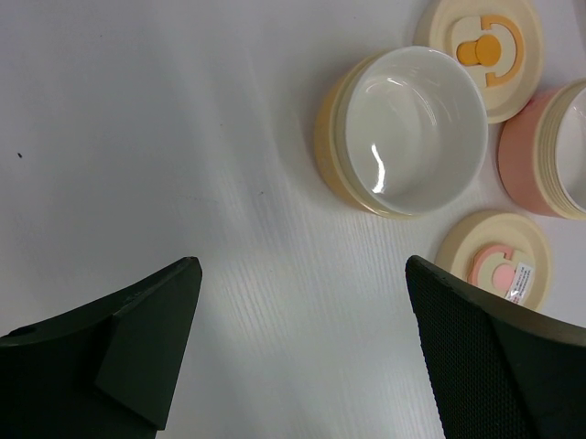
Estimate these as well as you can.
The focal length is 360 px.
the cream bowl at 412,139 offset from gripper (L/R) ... right 88 millimetres
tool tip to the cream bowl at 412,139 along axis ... 148 millimetres
